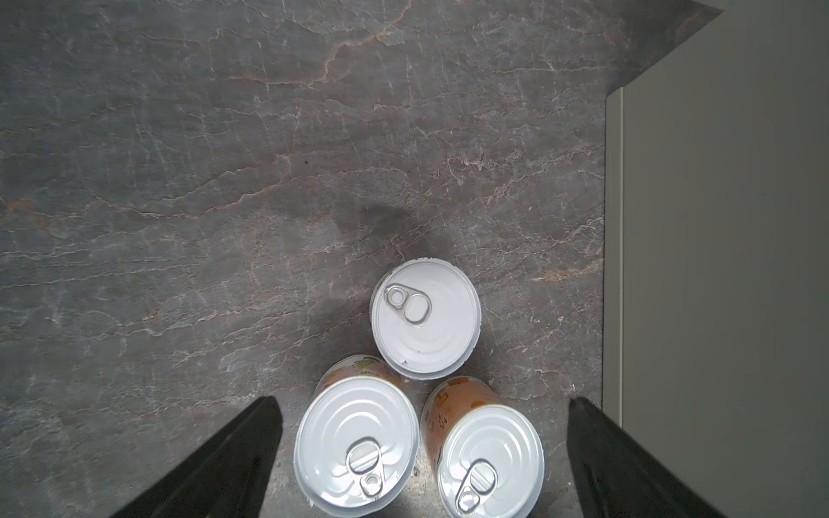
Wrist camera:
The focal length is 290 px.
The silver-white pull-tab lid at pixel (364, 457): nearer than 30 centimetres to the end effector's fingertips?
yes
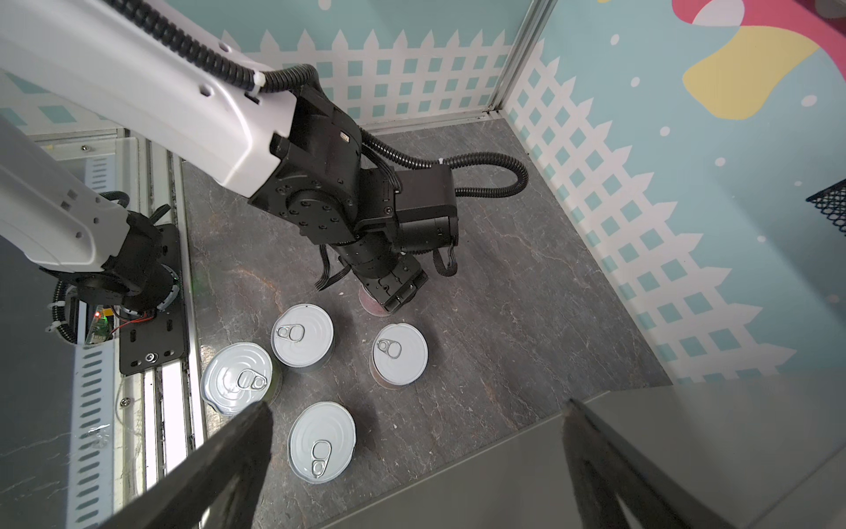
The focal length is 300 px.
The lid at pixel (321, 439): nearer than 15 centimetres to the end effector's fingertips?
no
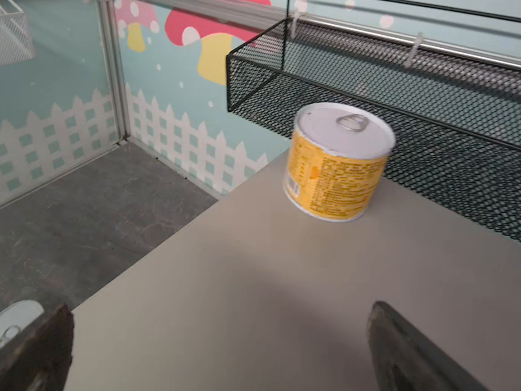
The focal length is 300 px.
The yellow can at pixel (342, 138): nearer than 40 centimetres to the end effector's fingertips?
yes
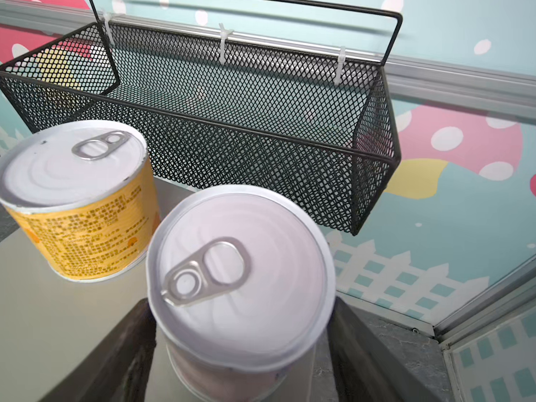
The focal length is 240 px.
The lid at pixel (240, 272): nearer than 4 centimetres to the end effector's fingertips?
yes
